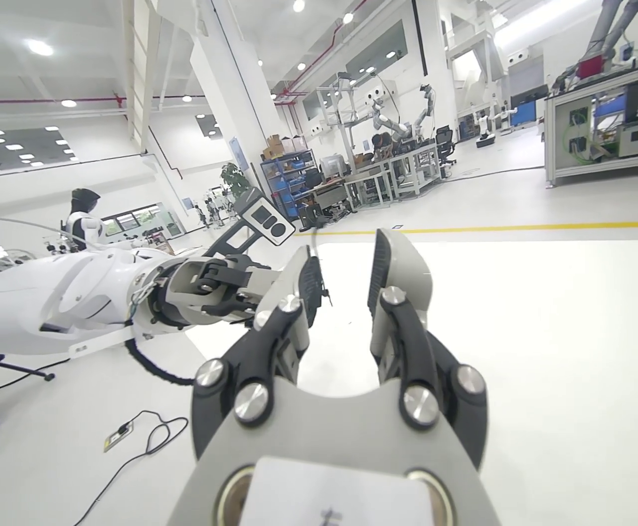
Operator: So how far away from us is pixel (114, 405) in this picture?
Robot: Looking through the camera, pixel (114, 405) is about 1.45 meters away.
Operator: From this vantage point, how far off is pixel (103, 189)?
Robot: Pixel (103, 189) is at a depth of 5.57 meters.
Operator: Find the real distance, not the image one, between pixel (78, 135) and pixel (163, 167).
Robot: distance from pixel (78, 135) to pixel (163, 167) is roughly 1.83 meters
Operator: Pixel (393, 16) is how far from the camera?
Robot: The camera is separated from pixel (393, 16) by 5.39 meters.
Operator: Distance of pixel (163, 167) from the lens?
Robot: As far as I can tell, pixel (163, 167) is 6.11 meters from the camera.
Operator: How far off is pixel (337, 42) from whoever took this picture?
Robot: Looking through the camera, pixel (337, 42) is about 6.02 meters away.
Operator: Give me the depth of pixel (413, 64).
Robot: Pixel (413, 64) is at a depth of 5.56 meters.
